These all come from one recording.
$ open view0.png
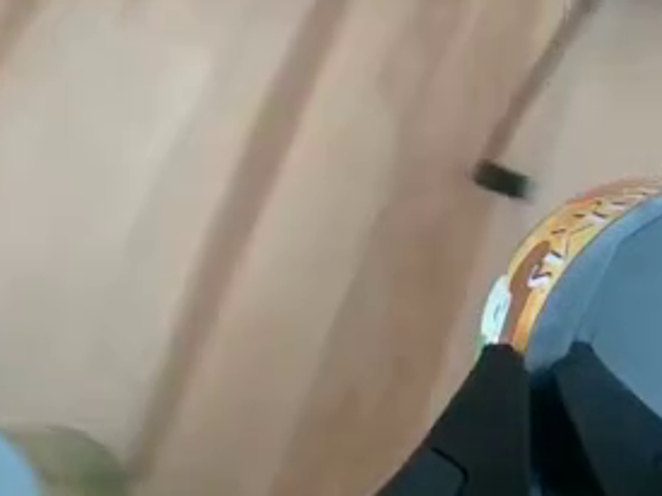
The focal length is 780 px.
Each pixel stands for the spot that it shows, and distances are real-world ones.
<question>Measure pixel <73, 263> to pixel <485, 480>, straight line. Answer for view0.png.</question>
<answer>Just about 10.6 inches.</answer>
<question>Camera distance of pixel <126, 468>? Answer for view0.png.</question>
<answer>Depth: 11.5 inches.</answer>
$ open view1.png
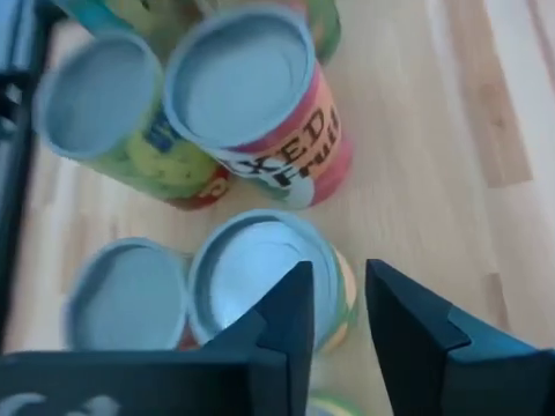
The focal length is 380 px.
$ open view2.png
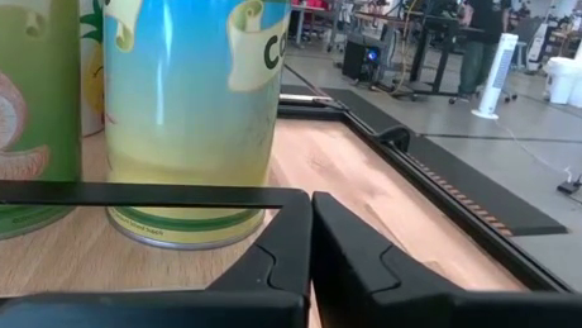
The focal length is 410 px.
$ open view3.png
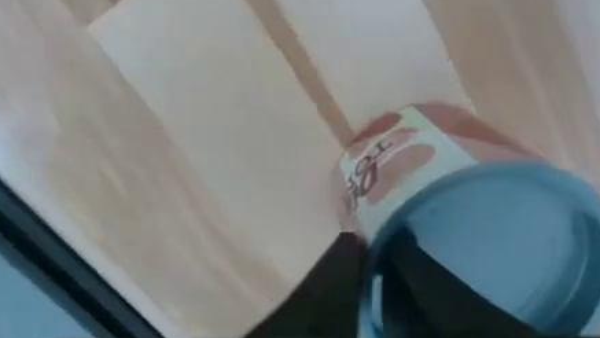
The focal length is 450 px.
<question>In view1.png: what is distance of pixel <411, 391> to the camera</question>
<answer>Somewhere near 2.8 inches.</answer>
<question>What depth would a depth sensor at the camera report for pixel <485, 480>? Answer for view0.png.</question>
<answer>The depth is 2.6 inches.</answer>
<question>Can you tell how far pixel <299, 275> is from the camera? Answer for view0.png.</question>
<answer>That's 12.3 inches.</answer>
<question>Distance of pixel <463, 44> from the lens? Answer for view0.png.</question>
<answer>13.5 inches, roughly.</answer>
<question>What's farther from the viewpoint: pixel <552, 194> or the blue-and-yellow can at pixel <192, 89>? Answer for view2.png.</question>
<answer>Pixel <552, 194> is further.</answer>
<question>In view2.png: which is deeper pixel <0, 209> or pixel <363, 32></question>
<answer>My answer is pixel <363, 32>.</answer>
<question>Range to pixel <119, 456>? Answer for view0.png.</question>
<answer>Approximately 11.5 inches.</answer>
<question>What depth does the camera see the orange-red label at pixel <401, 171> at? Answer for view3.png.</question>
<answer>Around 4.1 inches.</answer>
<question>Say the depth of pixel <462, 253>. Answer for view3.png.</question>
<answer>Pixel <462, 253> sits about 4.3 inches away.</answer>
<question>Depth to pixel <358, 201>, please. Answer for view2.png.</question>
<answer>Estimated at 20.1 inches.</answer>
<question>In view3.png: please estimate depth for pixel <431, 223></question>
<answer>4.2 inches.</answer>
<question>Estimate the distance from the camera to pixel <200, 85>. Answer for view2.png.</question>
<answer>Depth: 5.9 inches.</answer>
